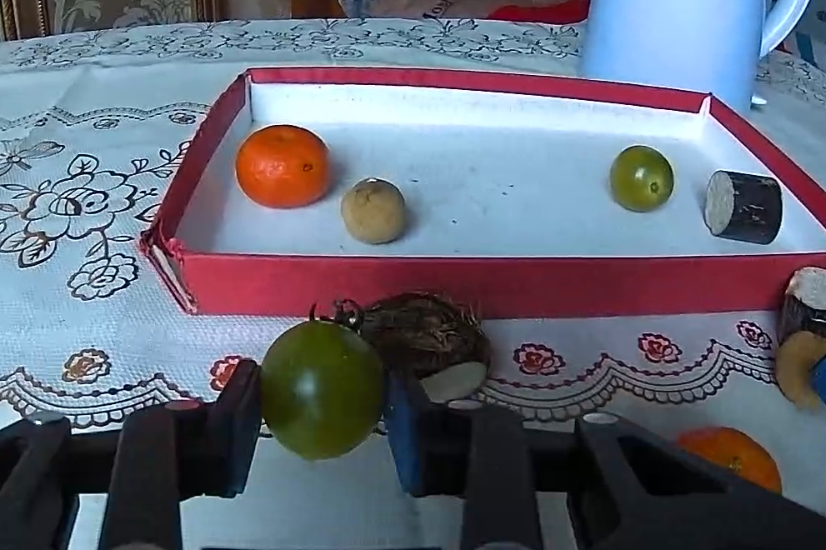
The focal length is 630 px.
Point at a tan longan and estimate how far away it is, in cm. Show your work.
Location: (372, 211)
Edge pixels: (340, 211), (407, 211)
Apparent size = 407 - 340 = 67 px
Actual size ~ 2.9 cm
Distance = focal length * actual size / apparent size = 630 * 2.9 / 67 = 27.3 cm
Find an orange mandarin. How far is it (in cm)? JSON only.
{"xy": [282, 164], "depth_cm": 28.1}
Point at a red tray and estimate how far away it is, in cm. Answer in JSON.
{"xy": [496, 283], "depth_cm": 21.6}
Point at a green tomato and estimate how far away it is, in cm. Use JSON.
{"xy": [322, 390], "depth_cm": 13.6}
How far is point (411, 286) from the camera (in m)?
0.216
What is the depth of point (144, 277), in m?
0.252
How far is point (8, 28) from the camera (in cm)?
81.7
